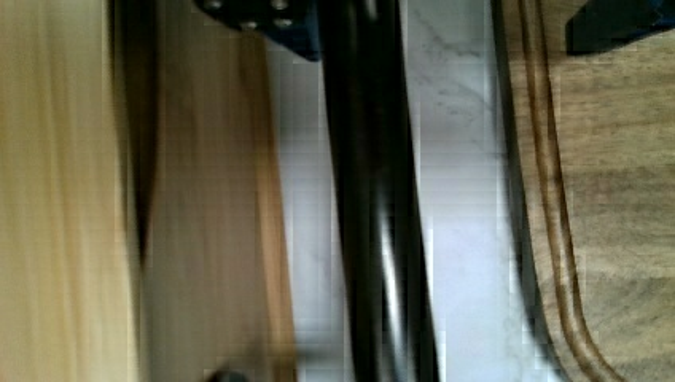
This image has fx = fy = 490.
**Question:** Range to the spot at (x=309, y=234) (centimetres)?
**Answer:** About 20.8 cm.

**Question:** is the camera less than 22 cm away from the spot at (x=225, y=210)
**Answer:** Yes.

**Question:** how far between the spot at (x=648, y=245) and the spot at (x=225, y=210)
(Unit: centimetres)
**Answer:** About 15.5 cm.

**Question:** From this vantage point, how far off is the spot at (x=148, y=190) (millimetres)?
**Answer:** About 97 mm.

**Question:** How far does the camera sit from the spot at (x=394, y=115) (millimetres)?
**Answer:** About 119 mm.

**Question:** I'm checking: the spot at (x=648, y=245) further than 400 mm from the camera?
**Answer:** No.

